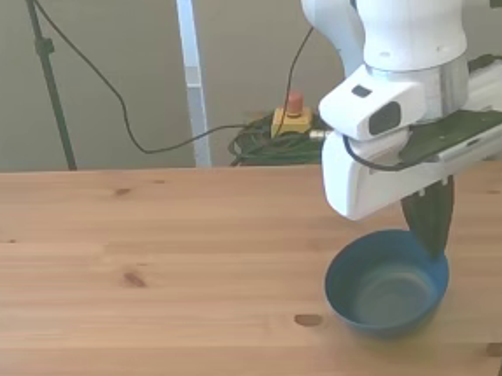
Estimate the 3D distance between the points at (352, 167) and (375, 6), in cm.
12.9
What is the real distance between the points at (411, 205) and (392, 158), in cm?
6.8
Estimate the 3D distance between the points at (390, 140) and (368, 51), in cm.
7.6
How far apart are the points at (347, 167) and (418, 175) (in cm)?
8.5
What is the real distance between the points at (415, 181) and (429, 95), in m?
0.09
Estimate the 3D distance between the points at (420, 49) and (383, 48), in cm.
3.0
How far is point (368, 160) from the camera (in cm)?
58.9
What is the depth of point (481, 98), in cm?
61.8
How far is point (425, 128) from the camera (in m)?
0.59
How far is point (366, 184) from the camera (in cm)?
59.5
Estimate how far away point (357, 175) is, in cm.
58.3
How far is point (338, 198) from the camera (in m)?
0.60
